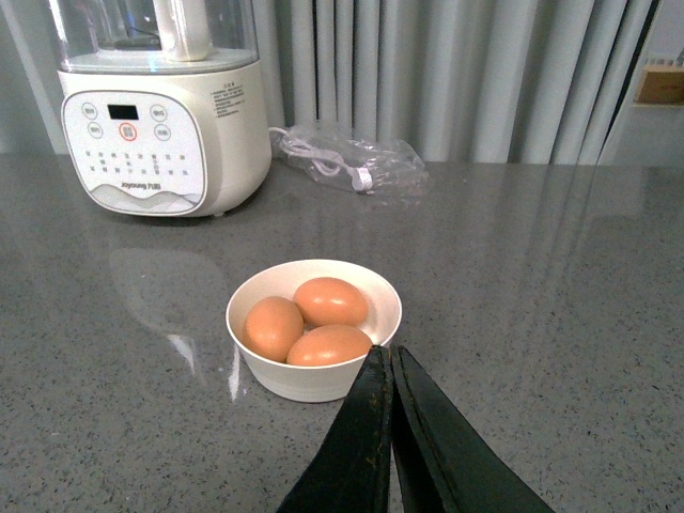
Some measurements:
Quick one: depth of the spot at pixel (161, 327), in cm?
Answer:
34.4 cm.
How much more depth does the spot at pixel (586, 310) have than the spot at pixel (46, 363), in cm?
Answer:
6.0 cm.
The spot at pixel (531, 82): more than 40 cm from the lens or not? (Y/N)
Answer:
Y.
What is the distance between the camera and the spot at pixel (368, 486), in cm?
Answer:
6.0 cm.
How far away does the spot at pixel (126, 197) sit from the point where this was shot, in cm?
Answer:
46.7 cm.
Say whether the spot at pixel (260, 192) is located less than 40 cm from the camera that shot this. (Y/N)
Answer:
N.
